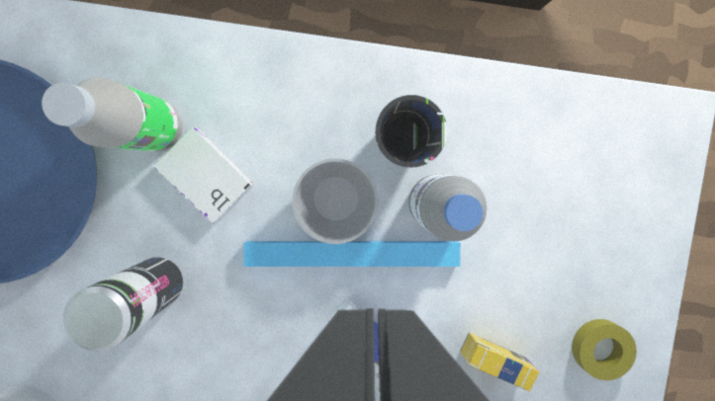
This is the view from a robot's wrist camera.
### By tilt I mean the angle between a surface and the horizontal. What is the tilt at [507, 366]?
0°.

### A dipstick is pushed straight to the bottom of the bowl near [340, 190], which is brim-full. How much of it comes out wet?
0.04 m.

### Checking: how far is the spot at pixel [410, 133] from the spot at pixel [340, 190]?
0.09 m.

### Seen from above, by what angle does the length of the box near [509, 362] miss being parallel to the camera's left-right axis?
24°.

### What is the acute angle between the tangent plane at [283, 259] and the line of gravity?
90°.

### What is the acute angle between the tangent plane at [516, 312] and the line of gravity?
90°.

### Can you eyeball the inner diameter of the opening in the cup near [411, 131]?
0.06 m.

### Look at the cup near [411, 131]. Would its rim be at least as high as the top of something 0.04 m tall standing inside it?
Yes.

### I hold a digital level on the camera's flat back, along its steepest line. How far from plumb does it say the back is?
86°.

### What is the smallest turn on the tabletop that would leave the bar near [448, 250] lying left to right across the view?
0°.

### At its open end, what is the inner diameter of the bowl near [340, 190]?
0.08 m.

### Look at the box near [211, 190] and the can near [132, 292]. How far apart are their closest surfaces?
0.06 m.

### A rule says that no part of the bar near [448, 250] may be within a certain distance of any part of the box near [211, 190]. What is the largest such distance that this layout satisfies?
0.04 m.

